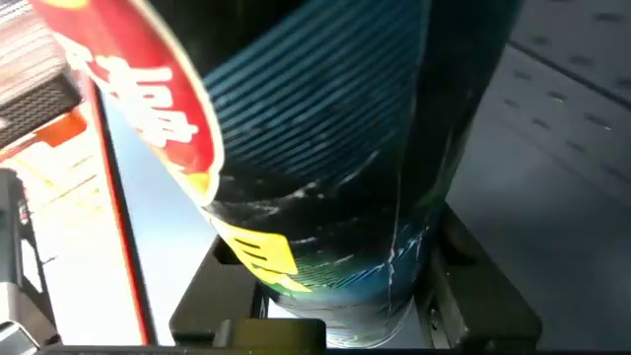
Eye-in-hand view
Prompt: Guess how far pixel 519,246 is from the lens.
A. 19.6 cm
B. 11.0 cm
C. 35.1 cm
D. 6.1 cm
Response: A

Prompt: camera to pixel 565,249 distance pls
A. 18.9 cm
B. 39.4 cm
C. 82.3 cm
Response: A

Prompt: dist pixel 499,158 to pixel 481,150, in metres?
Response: 0.013 m

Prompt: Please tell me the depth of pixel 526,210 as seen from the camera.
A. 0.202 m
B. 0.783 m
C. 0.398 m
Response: A

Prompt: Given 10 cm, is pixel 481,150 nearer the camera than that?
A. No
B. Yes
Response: A

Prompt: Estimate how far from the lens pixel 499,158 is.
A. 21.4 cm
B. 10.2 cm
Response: A

